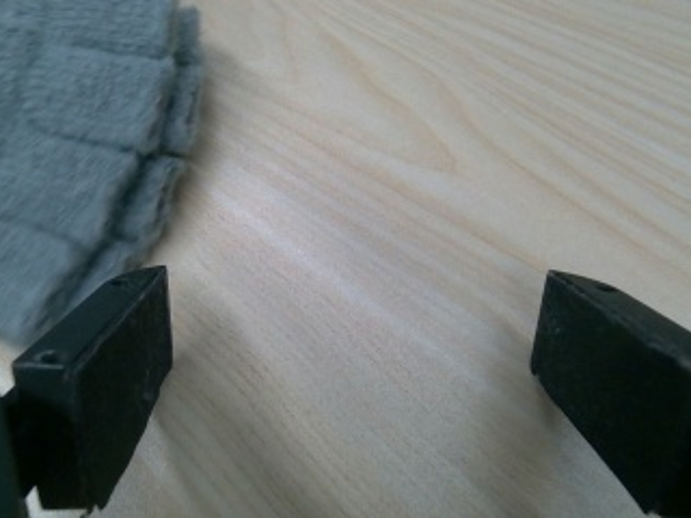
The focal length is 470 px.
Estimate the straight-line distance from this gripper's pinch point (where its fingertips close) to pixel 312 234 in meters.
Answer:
0.02

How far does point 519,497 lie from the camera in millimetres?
93

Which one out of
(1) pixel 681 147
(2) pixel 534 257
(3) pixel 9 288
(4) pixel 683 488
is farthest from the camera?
(1) pixel 681 147

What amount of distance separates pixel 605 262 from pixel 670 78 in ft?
0.25

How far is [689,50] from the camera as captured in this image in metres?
0.16

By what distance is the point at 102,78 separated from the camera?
118mm

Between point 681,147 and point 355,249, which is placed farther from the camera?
point 681,147

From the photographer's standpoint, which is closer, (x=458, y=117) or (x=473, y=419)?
(x=473, y=419)

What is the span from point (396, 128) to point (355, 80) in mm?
23

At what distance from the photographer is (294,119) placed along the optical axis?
5.39 inches

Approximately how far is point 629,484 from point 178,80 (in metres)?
0.12

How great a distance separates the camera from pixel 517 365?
106 millimetres

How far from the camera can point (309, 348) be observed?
0.10 metres

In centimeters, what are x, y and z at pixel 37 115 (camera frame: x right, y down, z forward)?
(-8.0, -3.7, 11.4)

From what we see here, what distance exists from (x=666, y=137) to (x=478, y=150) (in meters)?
0.06

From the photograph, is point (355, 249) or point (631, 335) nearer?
point (631, 335)

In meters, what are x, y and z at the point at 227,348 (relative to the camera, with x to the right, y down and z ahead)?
(-0.026, 0.020, 0.102)

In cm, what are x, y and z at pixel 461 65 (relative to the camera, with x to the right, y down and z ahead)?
(3.6, -6.2, 15.3)

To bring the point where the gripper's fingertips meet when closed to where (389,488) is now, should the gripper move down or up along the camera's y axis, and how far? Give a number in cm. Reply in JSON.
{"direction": "down", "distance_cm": 3.8}

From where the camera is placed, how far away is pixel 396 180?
0.421ft

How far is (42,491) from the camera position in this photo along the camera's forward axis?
0.189 feet

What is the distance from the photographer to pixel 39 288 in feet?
0.31

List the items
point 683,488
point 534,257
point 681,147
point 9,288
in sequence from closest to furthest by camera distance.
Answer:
point 683,488, point 9,288, point 534,257, point 681,147

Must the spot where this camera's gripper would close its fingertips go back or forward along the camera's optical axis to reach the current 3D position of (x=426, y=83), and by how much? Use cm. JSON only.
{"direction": "forward", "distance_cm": 3.5}

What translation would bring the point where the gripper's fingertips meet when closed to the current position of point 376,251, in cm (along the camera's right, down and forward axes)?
(0.8, -0.8, 0.4)

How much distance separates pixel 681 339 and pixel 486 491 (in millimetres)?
46

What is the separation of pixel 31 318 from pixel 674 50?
204 millimetres
